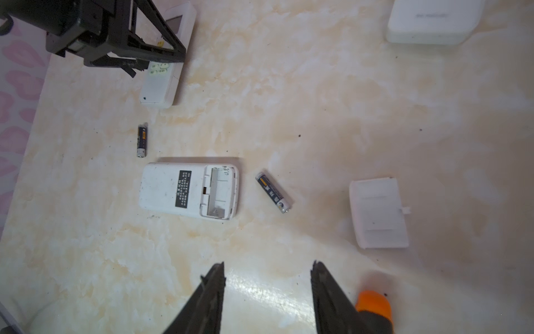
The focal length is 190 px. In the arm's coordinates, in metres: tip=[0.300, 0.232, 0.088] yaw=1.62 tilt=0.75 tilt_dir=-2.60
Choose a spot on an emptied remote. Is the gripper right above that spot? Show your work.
Emptied remote: pixel (188, 189)
Going straight down, the gripper lands at: (298, 243)
Gap right in the picture ≈ -0.112 m
Gap up in the picture ≈ 0.047 m
Picture right, in the arm's axes = (cos(yaw), sin(yaw)) = (cos(1.62), sin(1.62)) = (-0.049, 0.999)
Picture up, in the arm's axes = (-sin(yaw), cos(yaw)) = (-0.999, -0.049)
Move = gap right · picture right + gap up · picture up = -0.112 · (-0.049, 0.999) + 0.047 · (-0.999, -0.049) = (-0.041, -0.114) m
Target = tip + move = (0.300, 0.232) + (-0.041, -0.114) = (0.259, 0.118) m
Length of the move = √((-0.041)² + (-0.114)²) = 0.121 m
Lined up (within 0.02 m)? 0.121 ≥ 0.02, so no
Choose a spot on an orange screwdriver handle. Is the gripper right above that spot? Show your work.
Orange screwdriver handle: pixel (374, 302)
Going straight down, the gripper lands at: (298, 243)
Gap right in the picture ≈ 0.054 m
Gap up in the picture ≈ -0.028 m
Picture right, in the arm's axes = (cos(yaw), sin(yaw)) = (cos(1.62), sin(1.62)) = (-0.049, 0.999)
Picture up, in the arm's axes = (-sin(yaw), cos(yaw)) = (-0.999, -0.049)
Move = gap right · picture right + gap up · picture up = 0.054 · (-0.049, 0.999) + (-0.028) · (-0.999, -0.049) = (0.025, 0.055) m
Target = tip + move = (0.300, 0.232) + (0.025, 0.055) = (0.325, 0.287) m
Length of the move = √(0.025² + 0.055²) = 0.060 m
Lined up (within 0.02 m)? 0.060 ≥ 0.02, so no
